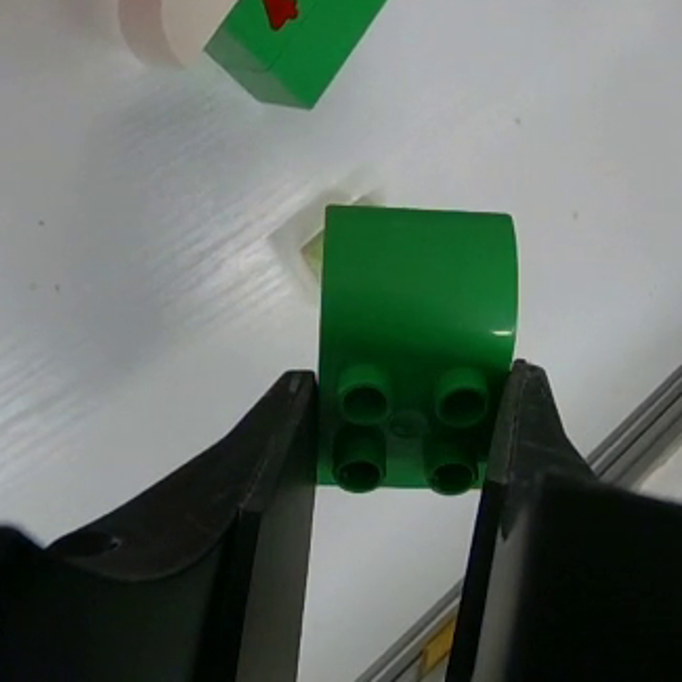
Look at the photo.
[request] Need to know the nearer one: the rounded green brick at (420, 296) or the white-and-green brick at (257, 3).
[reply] the rounded green brick
